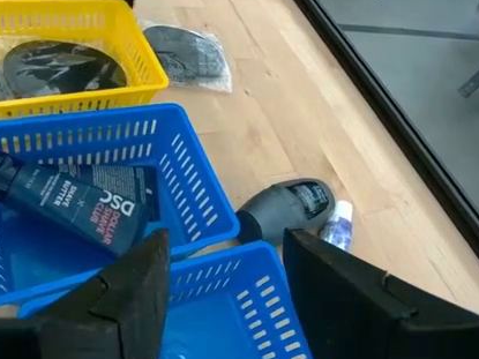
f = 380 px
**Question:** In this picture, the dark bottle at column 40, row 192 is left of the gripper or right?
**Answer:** I'm going with left.

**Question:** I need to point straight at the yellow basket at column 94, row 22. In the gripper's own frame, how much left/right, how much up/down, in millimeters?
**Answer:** It's 98 millimeters left and 70 millimeters up.

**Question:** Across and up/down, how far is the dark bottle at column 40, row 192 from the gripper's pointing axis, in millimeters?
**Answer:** The gripper should go 98 millimeters left and 28 millimeters down.

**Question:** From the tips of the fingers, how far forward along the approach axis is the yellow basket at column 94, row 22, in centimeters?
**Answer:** About 27.2 centimeters, forward only.

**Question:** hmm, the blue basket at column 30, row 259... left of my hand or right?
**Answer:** The blue basket at column 30, row 259? left.

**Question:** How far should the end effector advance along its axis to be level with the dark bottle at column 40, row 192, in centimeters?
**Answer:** 10.6 centimeters along the approach axis.

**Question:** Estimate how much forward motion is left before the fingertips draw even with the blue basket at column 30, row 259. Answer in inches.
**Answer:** Approximately 4.5 inches.

